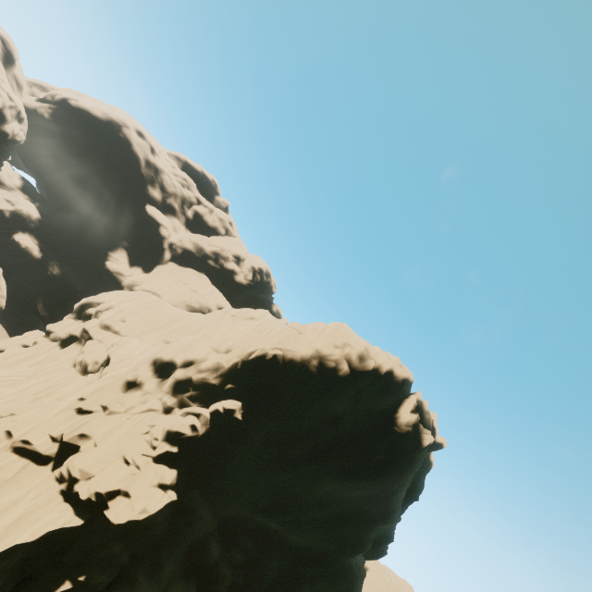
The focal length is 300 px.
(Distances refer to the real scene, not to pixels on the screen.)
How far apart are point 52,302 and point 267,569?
7571 centimetres

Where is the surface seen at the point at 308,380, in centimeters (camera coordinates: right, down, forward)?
(90, 607, 2122)

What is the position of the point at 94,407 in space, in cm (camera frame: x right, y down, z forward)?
(-1353, 750, 1991)

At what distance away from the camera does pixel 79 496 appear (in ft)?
49.6

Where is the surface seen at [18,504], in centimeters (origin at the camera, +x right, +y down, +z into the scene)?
(-1259, 945, 1341)

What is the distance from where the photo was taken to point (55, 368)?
2695 cm

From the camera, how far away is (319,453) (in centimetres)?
2012

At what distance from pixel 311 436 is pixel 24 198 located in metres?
91.0

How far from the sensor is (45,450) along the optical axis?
16.5 meters

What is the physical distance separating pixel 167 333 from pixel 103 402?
14087 mm

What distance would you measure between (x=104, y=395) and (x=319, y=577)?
74.5 feet

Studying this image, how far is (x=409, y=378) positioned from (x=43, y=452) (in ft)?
83.3

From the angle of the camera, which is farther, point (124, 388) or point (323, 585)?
point (323, 585)

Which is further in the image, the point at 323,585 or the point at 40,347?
the point at 40,347

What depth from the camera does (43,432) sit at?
17250 mm

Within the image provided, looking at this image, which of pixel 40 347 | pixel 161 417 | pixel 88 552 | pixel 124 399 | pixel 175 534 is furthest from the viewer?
pixel 40 347

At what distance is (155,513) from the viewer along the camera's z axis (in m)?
15.4

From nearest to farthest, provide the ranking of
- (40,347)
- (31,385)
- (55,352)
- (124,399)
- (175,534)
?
1. (175,534)
2. (124,399)
3. (31,385)
4. (55,352)
5. (40,347)

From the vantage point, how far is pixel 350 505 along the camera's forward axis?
23.0m

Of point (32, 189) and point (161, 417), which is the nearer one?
point (161, 417)

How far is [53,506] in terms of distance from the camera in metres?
14.2

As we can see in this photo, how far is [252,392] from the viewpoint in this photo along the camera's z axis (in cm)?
1948

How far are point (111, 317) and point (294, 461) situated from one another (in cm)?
2618
